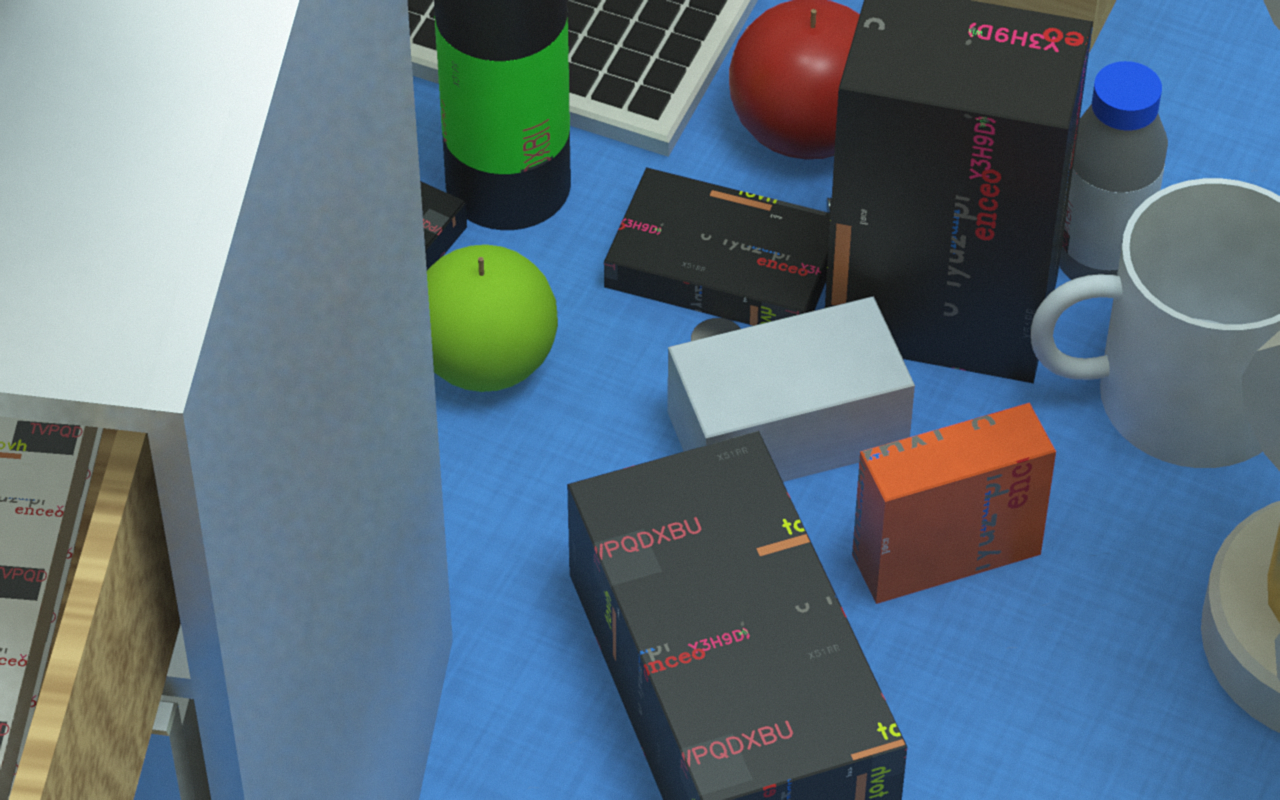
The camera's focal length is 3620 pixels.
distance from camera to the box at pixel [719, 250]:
5.5 feet
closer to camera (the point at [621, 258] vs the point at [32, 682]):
The point at [32, 682]
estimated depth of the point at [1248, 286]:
5.4 feet
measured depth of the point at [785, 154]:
5.6 feet
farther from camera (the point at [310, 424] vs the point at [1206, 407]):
The point at [1206, 407]
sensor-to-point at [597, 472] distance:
5.3 feet
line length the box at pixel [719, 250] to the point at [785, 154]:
0.2 feet
